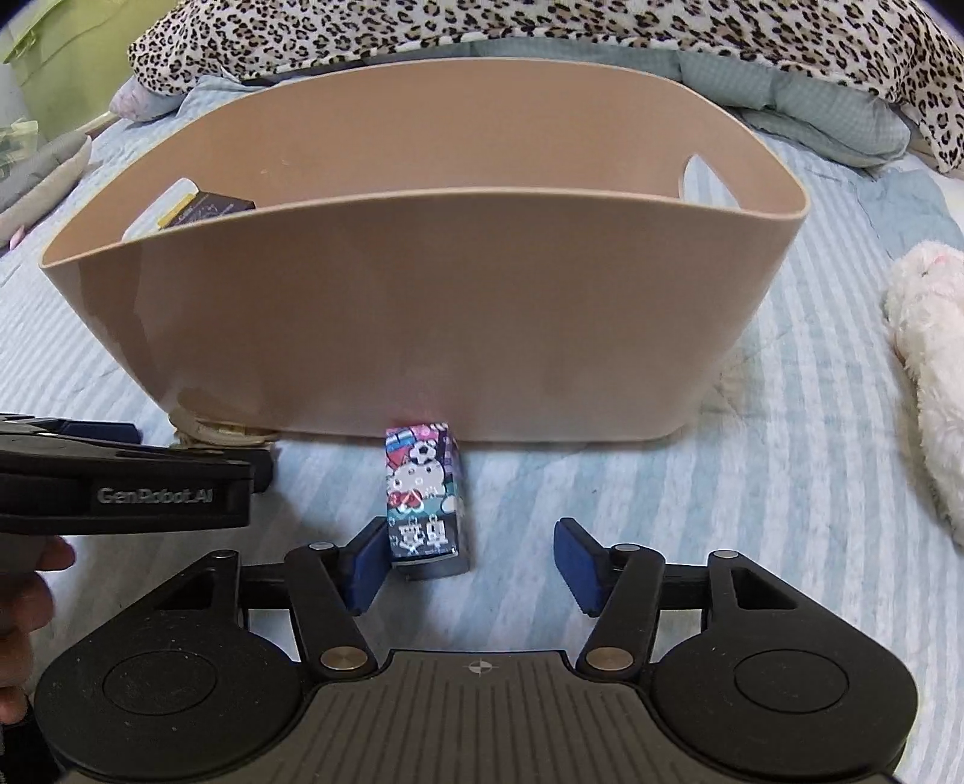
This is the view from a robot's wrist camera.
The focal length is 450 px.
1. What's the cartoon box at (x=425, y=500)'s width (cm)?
2.5 cm
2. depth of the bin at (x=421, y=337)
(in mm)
128 mm
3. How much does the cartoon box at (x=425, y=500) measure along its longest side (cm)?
5.6 cm
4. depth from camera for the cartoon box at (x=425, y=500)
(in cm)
14.8 cm
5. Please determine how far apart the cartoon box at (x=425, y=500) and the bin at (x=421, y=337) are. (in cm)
5.4 cm
